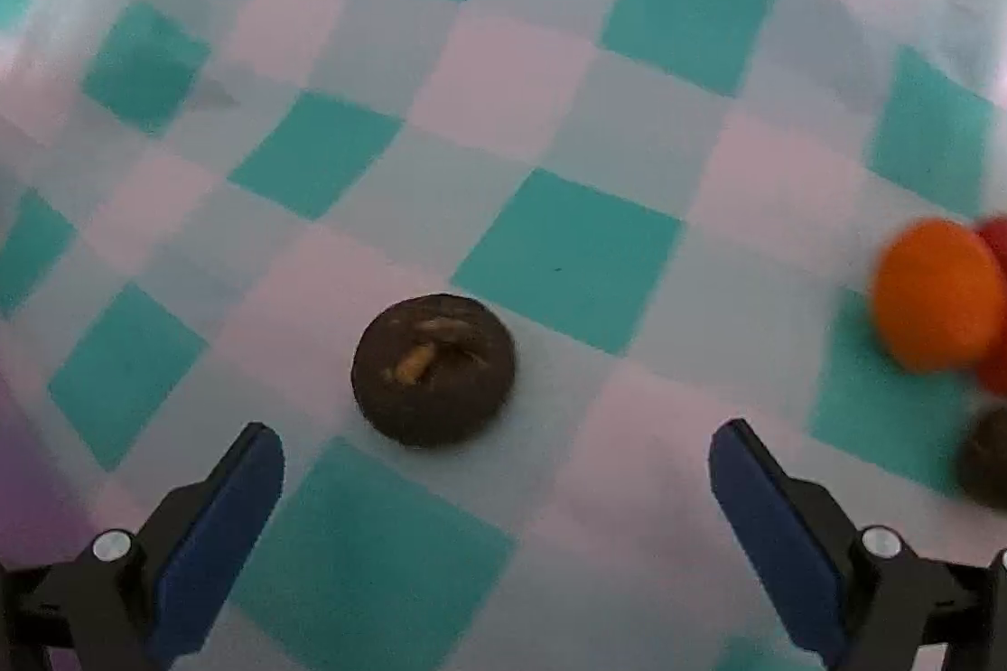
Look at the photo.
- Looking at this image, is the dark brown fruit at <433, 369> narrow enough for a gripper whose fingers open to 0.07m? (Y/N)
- Y
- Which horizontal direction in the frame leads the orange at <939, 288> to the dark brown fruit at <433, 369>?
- Left
